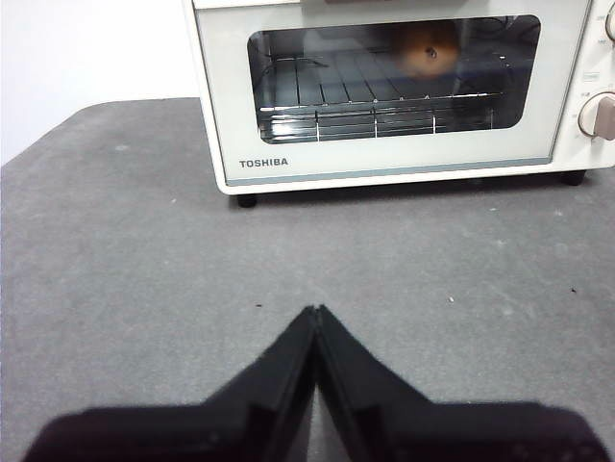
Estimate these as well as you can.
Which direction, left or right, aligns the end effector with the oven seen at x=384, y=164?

The answer is right.

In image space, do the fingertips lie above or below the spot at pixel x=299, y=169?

The fingertips appear below the spot at pixel x=299, y=169 in the image.

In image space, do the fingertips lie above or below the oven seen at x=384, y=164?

The fingertips appear below the oven seen at x=384, y=164 in the picture.

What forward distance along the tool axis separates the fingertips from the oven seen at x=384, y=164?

27.7 centimetres or so.

